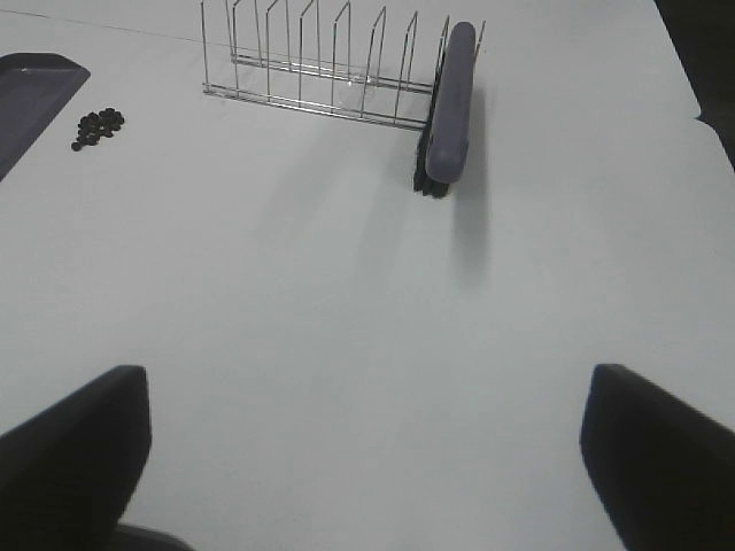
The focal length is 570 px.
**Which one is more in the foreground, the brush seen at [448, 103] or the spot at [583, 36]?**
the brush seen at [448, 103]

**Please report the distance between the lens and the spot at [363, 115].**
0.657m

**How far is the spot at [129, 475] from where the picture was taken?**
0.109m

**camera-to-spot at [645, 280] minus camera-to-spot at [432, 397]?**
0.098m

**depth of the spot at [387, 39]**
0.790m

